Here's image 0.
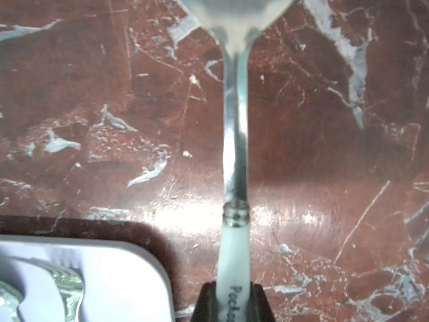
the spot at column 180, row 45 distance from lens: 12 centimeters
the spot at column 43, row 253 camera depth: 18 centimeters
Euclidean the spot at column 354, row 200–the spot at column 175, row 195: 11 centimeters
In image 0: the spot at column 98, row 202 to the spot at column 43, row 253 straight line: 7 centimeters
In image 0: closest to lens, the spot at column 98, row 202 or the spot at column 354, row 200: the spot at column 354, row 200
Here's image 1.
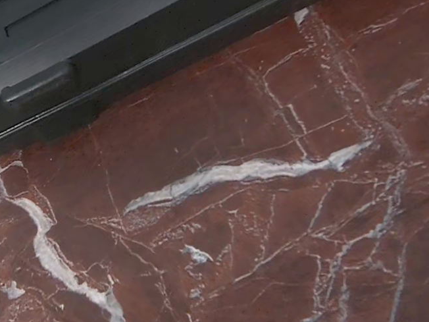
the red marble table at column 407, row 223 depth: 25 centimeters
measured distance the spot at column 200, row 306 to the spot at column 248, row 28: 14 centimeters
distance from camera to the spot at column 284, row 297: 24 centimeters
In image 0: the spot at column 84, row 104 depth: 14 centimeters
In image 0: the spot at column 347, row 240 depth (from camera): 13 centimeters
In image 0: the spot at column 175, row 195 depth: 15 centimeters
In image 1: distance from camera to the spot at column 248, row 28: 26 centimeters
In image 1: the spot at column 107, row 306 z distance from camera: 24 centimeters
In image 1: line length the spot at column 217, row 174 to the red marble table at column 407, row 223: 9 centimeters
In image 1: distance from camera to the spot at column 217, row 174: 26 centimeters
